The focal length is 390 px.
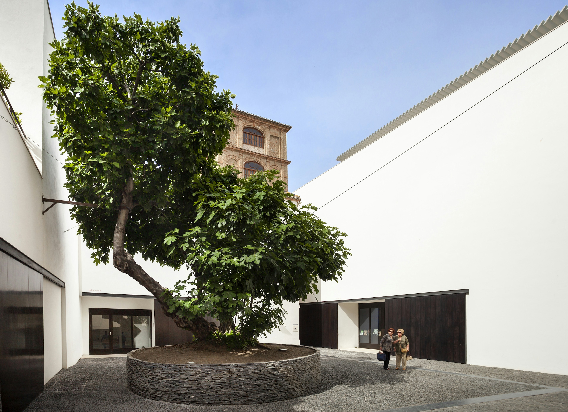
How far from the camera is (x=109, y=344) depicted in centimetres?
1886

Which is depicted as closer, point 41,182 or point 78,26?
point 78,26

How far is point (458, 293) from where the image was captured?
1327 centimetres

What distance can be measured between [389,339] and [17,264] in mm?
9861

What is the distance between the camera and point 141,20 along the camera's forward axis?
26.3ft

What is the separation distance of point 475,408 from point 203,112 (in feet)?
24.8

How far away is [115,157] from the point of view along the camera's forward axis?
747 cm

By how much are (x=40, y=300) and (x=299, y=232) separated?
5777mm

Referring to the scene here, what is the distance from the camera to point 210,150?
8.73 meters

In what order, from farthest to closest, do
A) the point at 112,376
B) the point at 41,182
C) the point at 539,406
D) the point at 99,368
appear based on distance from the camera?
the point at 99,368 > the point at 112,376 > the point at 41,182 > the point at 539,406

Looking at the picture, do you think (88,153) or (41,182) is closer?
(88,153)

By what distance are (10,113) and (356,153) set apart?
1525 cm

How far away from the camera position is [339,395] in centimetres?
831

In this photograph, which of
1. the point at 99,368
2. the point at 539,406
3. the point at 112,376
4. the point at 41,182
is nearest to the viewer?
the point at 539,406

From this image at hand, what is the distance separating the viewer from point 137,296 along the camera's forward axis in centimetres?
1872

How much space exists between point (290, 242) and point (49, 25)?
8.17 meters

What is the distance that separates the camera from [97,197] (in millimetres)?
9570

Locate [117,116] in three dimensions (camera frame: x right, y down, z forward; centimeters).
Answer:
(-328, -175, 770)

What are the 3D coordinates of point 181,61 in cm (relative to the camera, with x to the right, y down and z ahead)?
(-209, -296, 804)

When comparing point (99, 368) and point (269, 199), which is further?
point (99, 368)

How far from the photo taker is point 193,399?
7590 mm

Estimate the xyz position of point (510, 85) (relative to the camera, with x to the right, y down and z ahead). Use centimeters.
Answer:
(722, -385, 1251)

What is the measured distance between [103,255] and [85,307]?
461 centimetres
